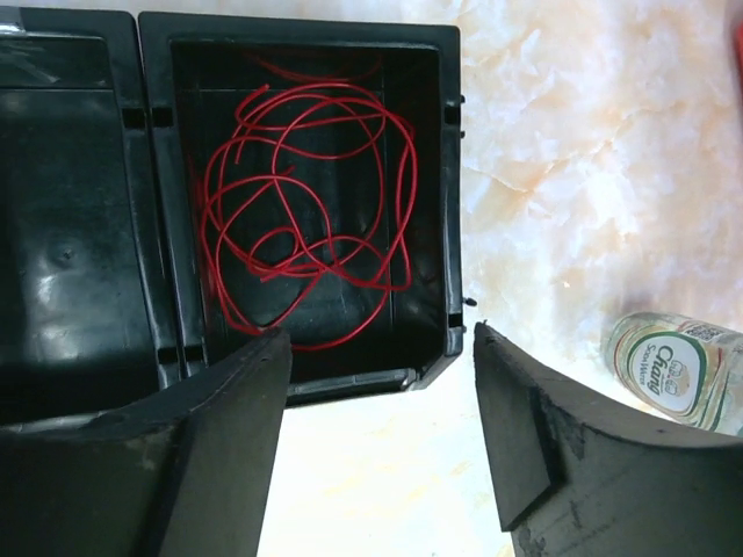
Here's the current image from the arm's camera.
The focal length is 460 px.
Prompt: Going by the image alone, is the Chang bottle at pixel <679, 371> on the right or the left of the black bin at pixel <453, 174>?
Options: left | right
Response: right

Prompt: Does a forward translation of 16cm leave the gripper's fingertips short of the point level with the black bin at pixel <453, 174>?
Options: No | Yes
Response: No

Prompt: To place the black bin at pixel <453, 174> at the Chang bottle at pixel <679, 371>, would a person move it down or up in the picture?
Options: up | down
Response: down

